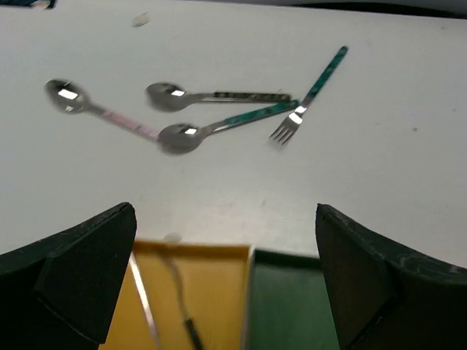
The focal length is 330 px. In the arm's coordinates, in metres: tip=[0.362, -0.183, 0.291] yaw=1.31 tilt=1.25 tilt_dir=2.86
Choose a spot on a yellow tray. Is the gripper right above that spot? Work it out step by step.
Yellow tray: pixel (213, 270)
Going straight down, the gripper lands at: (223, 267)
Error right in the picture ≈ -0.013 m
Error up in the picture ≈ -0.003 m
Picture right, in the arm's axes = (cos(yaw), sin(yaw)) = (cos(1.31), sin(1.31)) = (0.258, 0.966)
Picture up, in the arm's axes = (-sin(yaw), cos(yaw)) = (-0.966, 0.258)
Move = error right * picture right + error up * picture up = -0.013 * (0.258, 0.966) + (-0.003) * (-0.966, 0.258) = (0.000, -0.013) m
New position = tip + move = (0.362, -0.183) + (0.000, -0.013) = (0.362, -0.196) m
Distance to move = sqrt(0.000^2 + (-0.013)^2) = 0.013 m
Lined up (within 0.02 m)? 0.013 < 0.02, so yes
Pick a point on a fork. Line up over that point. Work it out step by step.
Fork: pixel (290, 125)
Going straight down, the gripper lands at: (223, 267)
Error right in the picture ≈ 0.095 m
Error up in the picture ≈ 0.201 m
Picture right, in the arm's axes = (cos(yaw), sin(yaw)) = (cos(1.31), sin(1.31)) = (0.258, 0.966)
Picture up, in the arm's axes = (-sin(yaw), cos(yaw)) = (-0.966, 0.258)
Move = error right * picture right + error up * picture up = 0.095 * (0.258, 0.966) + 0.201 * (-0.966, 0.258) = (-0.170, 0.144) m
New position = tip + move = (0.362, -0.183) + (-0.170, 0.144) = (0.192, -0.039) m
Distance to move = sqrt((-0.170)^2 + 0.144^2) = 0.223 m
Already lined up (within 0.02 m)? 0.223 >= 0.02, so no
